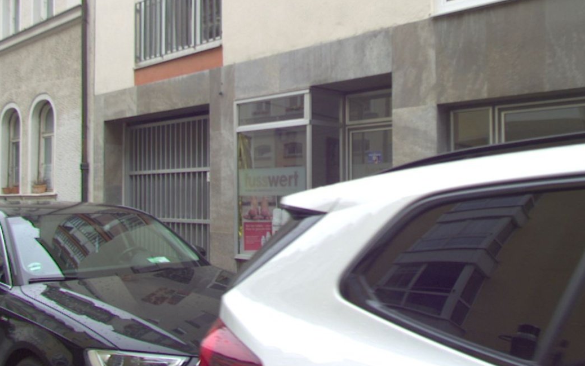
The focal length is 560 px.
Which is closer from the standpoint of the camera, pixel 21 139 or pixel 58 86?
pixel 58 86

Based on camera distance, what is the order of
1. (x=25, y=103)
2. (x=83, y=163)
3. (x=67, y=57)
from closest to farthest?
(x=83, y=163)
(x=67, y=57)
(x=25, y=103)

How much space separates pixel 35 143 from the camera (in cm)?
1229

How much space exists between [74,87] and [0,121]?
3.70m

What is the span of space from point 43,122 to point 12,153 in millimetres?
1739

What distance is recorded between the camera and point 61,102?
36.9 feet

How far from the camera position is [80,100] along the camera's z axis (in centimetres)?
1077

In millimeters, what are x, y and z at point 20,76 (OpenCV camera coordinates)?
(-6034, -2294, 12516)

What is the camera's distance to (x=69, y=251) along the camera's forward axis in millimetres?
5486

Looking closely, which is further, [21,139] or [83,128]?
[21,139]

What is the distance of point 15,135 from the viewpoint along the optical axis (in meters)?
13.5

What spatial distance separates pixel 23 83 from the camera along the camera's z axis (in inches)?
487

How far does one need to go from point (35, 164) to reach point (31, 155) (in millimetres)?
205

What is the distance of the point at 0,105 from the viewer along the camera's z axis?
13.3 metres

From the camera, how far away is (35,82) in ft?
39.5

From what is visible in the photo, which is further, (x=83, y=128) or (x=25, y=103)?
(x=25, y=103)

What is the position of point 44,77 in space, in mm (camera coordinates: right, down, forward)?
(-5159, -2132, 11734)

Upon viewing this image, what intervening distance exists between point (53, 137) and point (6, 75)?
7.79ft

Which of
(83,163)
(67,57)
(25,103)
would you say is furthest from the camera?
(25,103)

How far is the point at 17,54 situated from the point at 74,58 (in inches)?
106

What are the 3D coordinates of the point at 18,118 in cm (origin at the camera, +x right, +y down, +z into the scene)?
(-614, -141, 1263)

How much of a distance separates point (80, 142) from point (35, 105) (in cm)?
227

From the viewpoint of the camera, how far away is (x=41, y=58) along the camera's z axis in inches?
466
